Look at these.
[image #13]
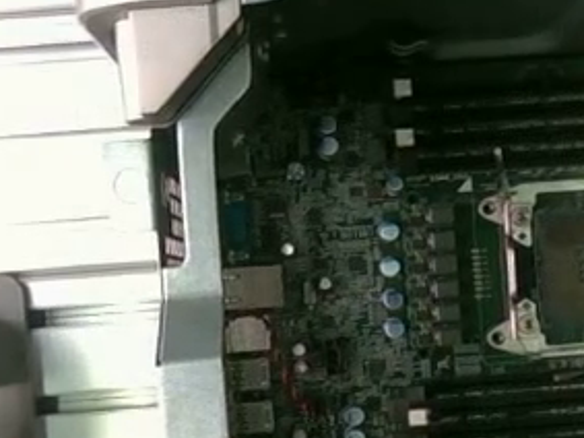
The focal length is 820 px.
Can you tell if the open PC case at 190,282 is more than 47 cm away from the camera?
no
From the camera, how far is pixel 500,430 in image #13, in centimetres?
around 34.0 cm
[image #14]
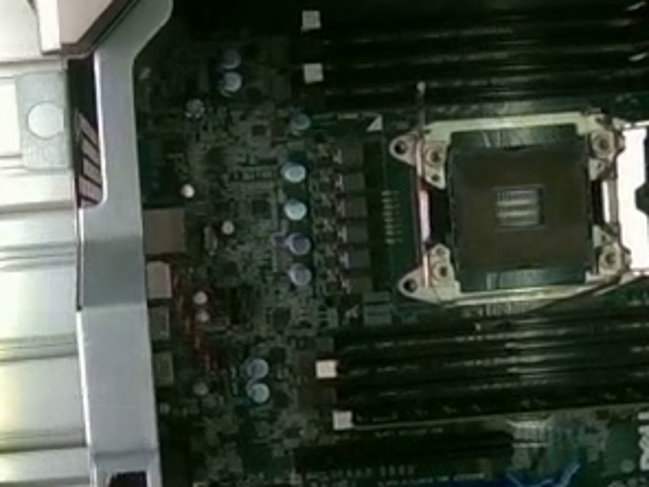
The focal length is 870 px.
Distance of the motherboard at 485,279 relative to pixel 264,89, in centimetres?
around 11.9 cm
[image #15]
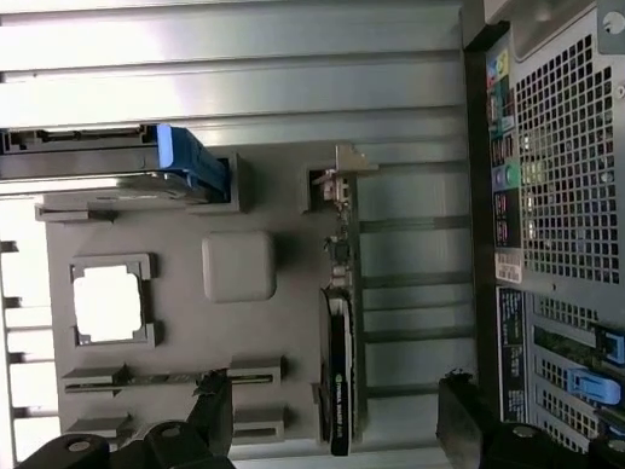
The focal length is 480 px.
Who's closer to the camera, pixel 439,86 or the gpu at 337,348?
the gpu at 337,348
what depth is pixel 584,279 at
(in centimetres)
around 22.5 cm
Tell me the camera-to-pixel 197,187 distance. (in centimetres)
around 23.7 cm
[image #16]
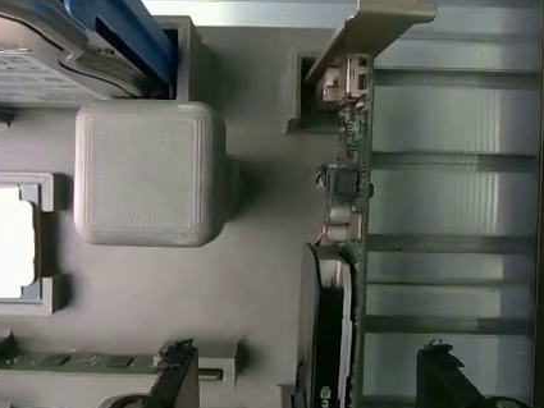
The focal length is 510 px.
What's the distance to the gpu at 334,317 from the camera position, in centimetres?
around 16.3 cm
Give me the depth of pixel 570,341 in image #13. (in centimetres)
around 34.3 cm
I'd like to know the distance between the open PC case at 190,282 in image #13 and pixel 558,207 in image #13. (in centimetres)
around 19.3 cm
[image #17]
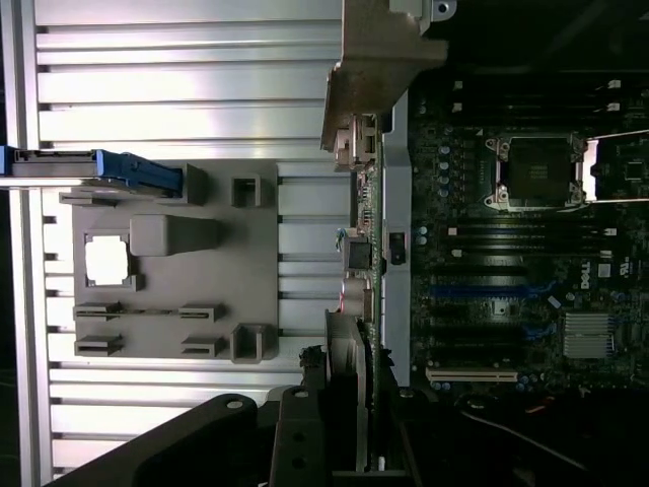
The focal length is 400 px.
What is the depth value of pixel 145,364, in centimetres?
around 43.2 cm
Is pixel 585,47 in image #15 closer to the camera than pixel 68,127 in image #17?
yes
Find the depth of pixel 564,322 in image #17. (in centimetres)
around 38.7 cm
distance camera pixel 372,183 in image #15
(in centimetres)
around 34.1 cm
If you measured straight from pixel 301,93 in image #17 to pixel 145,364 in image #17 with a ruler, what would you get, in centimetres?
around 33.3 cm
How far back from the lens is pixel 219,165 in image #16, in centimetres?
around 10.5 cm
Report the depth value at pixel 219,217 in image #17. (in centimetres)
around 41.5 cm
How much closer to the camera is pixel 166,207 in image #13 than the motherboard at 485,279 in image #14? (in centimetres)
14.6 cm
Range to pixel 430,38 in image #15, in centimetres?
around 33.9 cm
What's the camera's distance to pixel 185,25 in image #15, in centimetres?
around 33.8 cm
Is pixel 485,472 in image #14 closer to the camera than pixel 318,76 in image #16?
no
